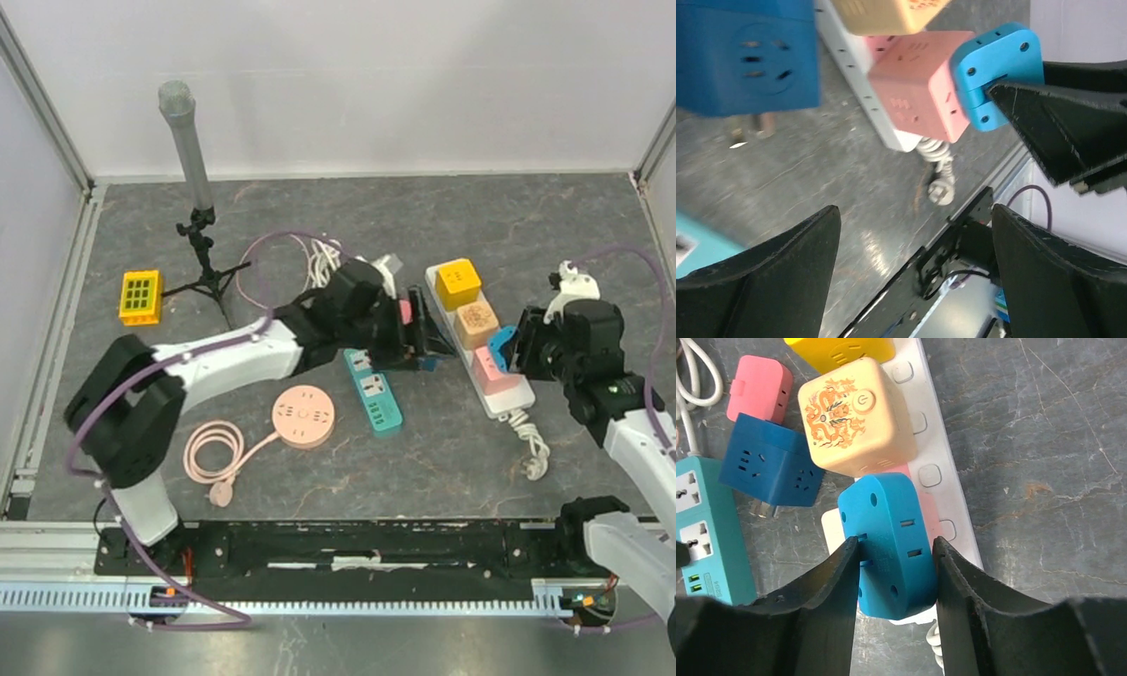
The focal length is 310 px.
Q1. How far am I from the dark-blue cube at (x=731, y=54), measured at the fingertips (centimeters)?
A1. 10.5 centimeters

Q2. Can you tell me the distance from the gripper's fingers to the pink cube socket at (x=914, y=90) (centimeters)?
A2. 9.8 centimeters

